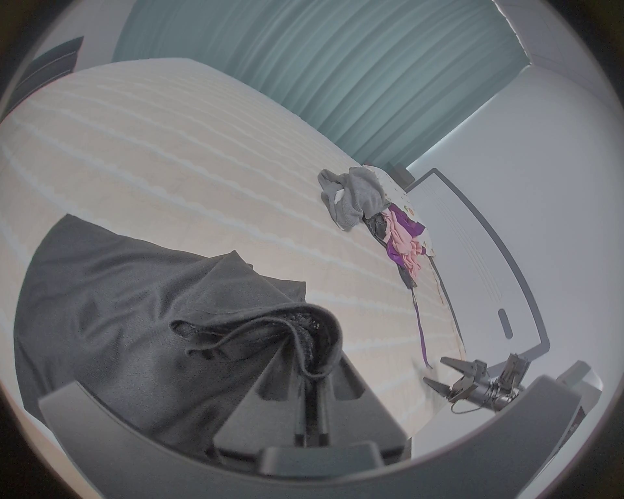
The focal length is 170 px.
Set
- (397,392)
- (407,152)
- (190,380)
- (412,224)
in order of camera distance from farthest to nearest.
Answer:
(407,152), (412,224), (397,392), (190,380)

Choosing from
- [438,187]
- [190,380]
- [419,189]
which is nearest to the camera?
[190,380]

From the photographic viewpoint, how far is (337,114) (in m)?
1.163

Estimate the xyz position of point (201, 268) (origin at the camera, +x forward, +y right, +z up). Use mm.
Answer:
(145, -107, -18)

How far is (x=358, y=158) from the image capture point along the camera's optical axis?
149.2cm

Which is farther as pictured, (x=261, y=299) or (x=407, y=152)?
(x=407, y=152)

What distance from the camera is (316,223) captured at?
0.342 metres

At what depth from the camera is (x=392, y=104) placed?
3.433 ft

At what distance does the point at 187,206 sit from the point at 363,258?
14.34 inches

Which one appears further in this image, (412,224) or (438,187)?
(438,187)

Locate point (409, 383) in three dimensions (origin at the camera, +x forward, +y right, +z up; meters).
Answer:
(0.266, 0.207, -0.283)

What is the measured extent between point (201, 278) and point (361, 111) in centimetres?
163.1

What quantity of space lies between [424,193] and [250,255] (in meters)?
1.462

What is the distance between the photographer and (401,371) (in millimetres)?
272

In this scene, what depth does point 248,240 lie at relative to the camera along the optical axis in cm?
21.8

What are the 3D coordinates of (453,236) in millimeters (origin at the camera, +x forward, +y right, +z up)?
(875, 903, 82)

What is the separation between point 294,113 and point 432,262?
5.043 feet

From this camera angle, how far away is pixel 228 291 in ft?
0.459

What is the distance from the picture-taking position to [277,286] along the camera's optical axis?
0.644ft

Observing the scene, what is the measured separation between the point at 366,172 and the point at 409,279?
0.362 metres

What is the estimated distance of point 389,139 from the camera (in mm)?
1316

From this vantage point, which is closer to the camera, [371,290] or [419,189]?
[371,290]

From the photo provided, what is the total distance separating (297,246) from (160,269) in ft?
0.625
